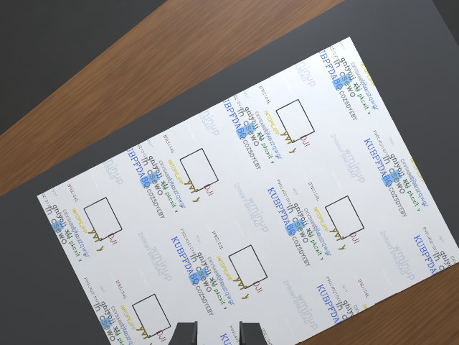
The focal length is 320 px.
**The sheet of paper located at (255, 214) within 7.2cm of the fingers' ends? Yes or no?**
No.

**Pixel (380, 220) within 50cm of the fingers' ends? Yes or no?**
Yes.

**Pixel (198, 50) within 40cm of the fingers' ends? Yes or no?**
Yes.

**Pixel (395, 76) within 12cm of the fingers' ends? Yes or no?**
No.

